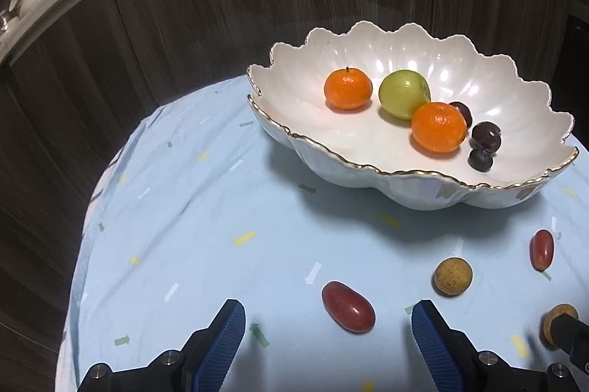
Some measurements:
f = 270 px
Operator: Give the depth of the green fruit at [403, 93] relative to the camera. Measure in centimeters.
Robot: Around 20.8 cm.
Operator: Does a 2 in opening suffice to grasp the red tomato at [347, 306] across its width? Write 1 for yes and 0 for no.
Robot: 1
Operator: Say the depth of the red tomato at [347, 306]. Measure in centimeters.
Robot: Around 13.9 cm.
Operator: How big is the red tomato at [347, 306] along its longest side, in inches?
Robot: Around 1.4 in.
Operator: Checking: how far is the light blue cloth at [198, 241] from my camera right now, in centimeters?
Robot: Around 18.0 cm.
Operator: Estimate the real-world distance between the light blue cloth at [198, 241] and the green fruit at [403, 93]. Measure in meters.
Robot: Around 0.204 m.
